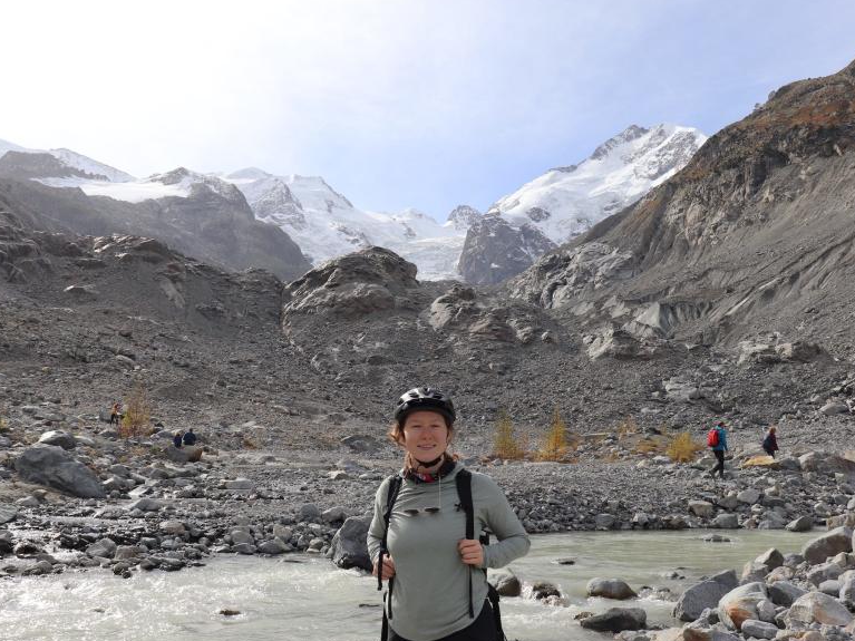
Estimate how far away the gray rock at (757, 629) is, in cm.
703.1
